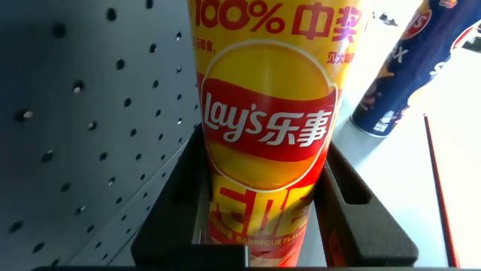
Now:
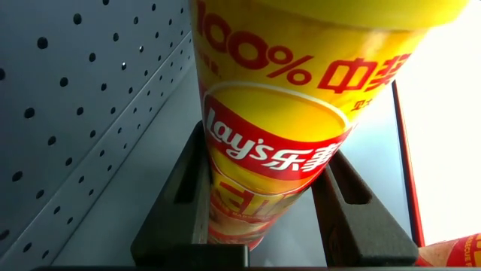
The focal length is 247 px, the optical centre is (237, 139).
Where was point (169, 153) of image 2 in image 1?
hidden
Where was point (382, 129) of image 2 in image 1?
[416, 225]
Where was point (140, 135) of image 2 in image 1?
hidden
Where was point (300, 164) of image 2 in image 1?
on the gripper
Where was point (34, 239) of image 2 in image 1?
out of view
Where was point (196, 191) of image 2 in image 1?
on the gripper
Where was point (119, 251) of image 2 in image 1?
out of view
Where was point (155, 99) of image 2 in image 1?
hidden
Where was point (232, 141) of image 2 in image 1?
on the gripper
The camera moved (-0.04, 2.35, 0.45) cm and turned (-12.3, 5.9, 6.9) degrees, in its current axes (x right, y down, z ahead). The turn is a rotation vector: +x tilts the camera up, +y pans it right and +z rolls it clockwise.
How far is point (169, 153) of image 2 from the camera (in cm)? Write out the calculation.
In image 1: hidden, so can't triangulate
Depth ≈ 24.4 cm
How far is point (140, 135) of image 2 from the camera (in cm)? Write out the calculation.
In image 1: hidden, so can't triangulate
Depth ≈ 24.8 cm
